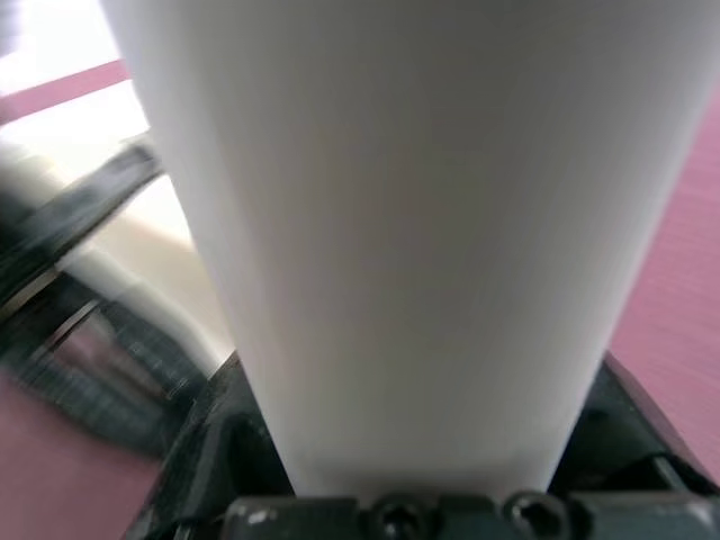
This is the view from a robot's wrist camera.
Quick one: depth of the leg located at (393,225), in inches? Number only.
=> 1.6
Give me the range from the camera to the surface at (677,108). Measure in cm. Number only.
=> 4.0
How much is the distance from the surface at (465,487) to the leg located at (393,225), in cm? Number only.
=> 4.5
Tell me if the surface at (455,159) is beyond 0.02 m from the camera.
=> yes
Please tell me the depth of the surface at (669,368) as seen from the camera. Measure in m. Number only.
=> 0.156
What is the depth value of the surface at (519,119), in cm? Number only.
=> 3.7
